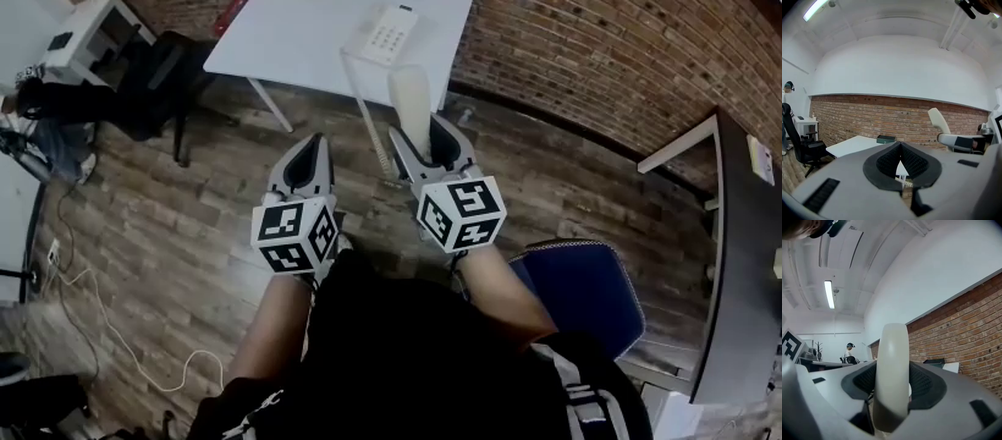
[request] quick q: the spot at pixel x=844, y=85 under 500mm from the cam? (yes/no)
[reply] No.
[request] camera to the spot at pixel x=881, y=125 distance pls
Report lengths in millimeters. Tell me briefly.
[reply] About 1004mm from the camera.
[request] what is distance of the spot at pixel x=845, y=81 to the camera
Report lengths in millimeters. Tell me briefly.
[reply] Roughly 1032mm from the viewpoint.
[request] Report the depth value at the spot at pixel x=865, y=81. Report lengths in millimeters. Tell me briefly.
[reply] Looks like 973mm.
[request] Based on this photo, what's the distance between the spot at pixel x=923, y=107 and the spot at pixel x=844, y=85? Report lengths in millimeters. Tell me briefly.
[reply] They're about 1425mm apart.
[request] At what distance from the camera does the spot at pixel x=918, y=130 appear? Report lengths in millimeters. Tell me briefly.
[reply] Around 925mm.
